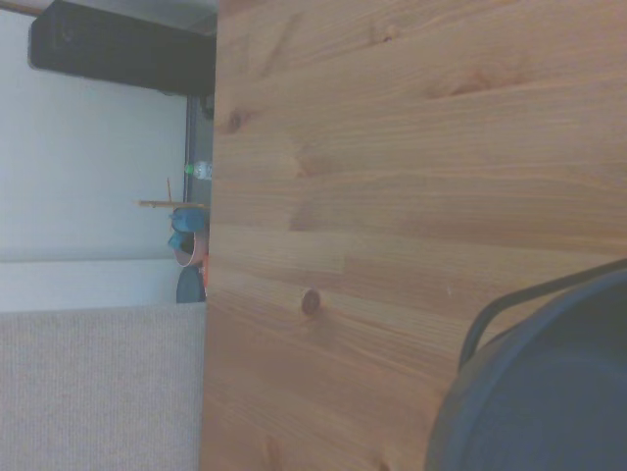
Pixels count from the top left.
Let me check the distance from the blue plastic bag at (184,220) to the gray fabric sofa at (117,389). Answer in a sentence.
The Euclidean distance from the blue plastic bag at (184,220) to the gray fabric sofa at (117,389) measures 1247 millimeters.
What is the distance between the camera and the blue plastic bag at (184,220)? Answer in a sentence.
The range from the camera to the blue plastic bag at (184,220) is 1831 millimeters.
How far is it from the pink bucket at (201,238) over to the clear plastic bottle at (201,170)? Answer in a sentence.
Taking depth into account, the pink bucket at (201,238) and the clear plastic bottle at (201,170) are 226 millimeters apart.
